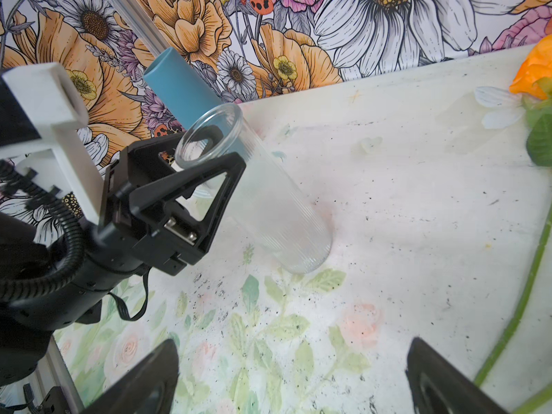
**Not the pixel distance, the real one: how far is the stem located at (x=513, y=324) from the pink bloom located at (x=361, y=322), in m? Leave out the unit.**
0.129

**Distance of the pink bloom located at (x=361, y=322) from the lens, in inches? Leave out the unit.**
10.0

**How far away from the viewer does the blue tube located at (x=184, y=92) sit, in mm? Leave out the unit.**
394

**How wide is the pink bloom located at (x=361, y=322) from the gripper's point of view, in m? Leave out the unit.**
0.041

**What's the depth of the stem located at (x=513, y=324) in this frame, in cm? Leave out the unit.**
19.8

